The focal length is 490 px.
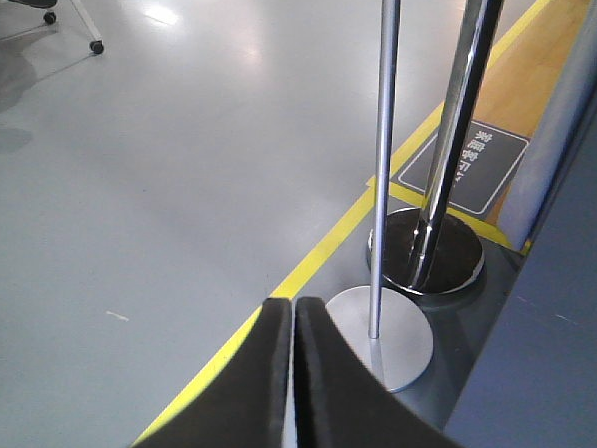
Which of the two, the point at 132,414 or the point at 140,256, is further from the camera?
the point at 140,256

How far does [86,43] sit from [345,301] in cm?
187.2

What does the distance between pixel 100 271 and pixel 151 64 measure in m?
1.124

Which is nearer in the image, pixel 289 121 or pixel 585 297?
pixel 585 297

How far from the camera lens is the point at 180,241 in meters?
1.380

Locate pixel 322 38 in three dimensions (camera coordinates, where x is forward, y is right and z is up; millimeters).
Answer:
(2113, 105, 800)

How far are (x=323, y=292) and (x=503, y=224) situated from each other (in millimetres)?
544

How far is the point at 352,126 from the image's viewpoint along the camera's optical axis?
167.6cm

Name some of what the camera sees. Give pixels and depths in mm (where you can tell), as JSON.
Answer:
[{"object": "grey floor", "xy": [155, 187], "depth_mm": 1547}, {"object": "chrome barrier post", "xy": [459, 137], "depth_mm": 974}, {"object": "thin matte sign pole", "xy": [382, 166], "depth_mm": 779}, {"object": "dark floor mat", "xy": [465, 166]}, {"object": "office chair leg", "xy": [88, 23], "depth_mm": 2228}]

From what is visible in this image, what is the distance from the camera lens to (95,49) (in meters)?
2.152

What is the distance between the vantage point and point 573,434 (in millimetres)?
700

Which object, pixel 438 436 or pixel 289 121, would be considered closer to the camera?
pixel 438 436

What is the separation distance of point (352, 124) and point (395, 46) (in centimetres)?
106.7

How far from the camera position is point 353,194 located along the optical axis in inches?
57.10

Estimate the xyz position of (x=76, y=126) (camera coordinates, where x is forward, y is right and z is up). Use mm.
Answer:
(1823, -818, 361)

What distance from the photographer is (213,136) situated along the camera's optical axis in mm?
1705

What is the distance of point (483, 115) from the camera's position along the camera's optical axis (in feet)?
5.961

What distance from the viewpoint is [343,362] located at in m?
0.088
